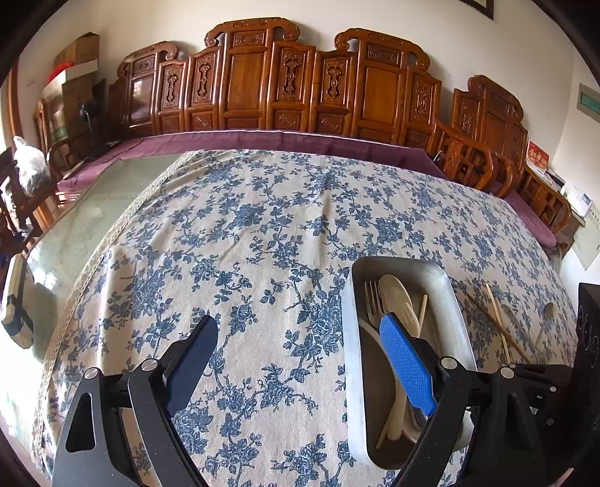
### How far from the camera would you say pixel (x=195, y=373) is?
roughly 83 millimeters

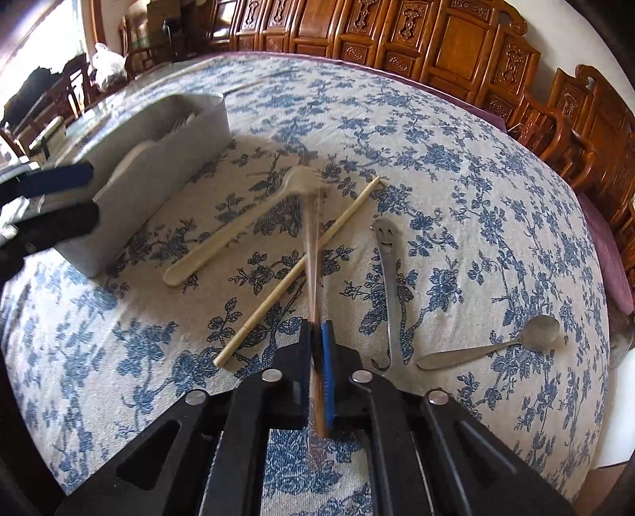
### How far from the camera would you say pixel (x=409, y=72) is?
roughly 766 millimeters

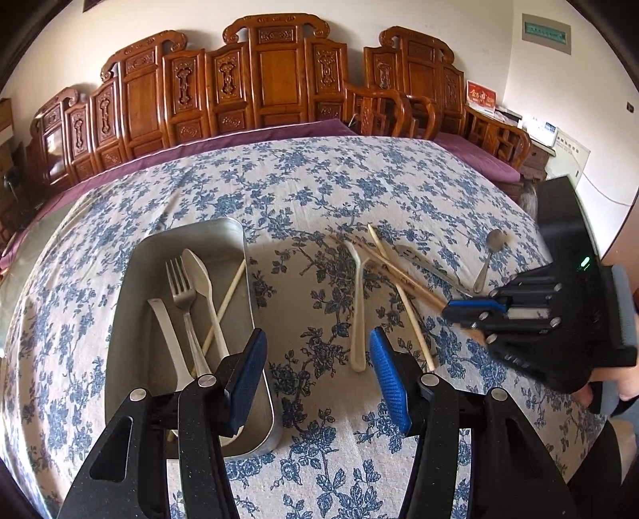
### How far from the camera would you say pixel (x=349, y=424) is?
roughly 155 millimeters

